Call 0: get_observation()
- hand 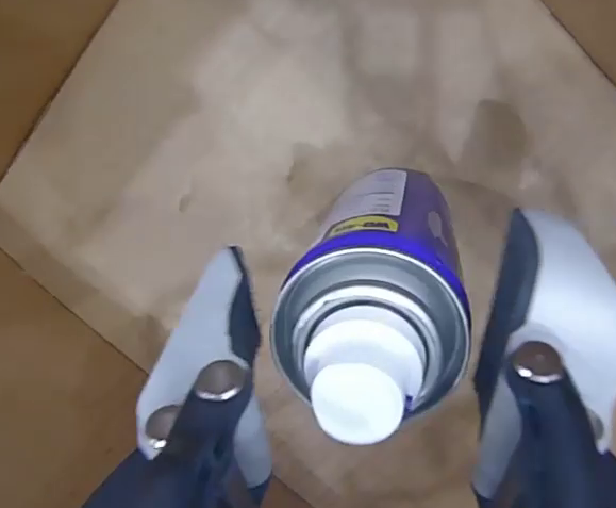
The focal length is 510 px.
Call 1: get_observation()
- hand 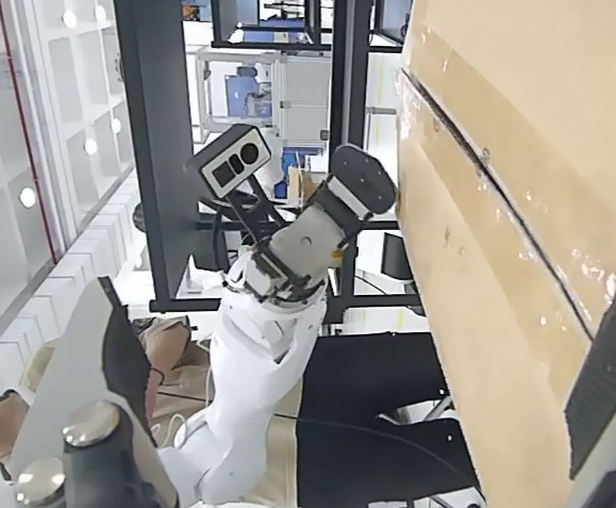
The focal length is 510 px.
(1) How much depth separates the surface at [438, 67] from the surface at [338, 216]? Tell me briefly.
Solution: 15.8 cm more distance.
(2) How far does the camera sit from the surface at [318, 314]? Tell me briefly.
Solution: Its depth is about 56.2 cm.
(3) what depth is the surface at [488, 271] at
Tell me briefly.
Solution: That's 20.1 cm.
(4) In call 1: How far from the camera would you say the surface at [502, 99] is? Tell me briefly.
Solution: The camera is 17.9 cm from the surface at [502, 99].
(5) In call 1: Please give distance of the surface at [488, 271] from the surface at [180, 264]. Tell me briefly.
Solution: Roughly 80.8 cm.
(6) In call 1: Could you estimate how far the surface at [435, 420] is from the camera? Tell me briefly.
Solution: Approximately 103.3 cm.
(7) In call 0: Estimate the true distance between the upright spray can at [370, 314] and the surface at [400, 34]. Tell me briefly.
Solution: Looks like 11.5 cm.
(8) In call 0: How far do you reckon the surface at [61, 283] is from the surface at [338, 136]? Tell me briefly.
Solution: Roughly 13.3 cm.
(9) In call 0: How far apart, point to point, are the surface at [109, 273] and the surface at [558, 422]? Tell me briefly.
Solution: Straight line: 19.5 cm.
